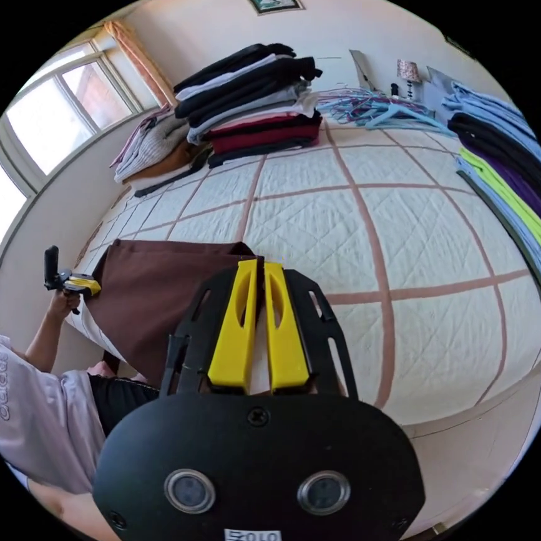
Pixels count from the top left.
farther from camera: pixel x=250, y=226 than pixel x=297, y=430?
yes
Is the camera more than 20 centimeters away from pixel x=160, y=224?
yes
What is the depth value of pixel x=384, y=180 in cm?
27.8 centimeters
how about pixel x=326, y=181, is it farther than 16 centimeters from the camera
yes
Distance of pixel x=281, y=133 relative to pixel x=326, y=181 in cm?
23.8 centimeters
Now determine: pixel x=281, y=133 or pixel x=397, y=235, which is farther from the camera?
pixel x=281, y=133
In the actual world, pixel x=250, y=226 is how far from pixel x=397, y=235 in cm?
23.0 centimeters
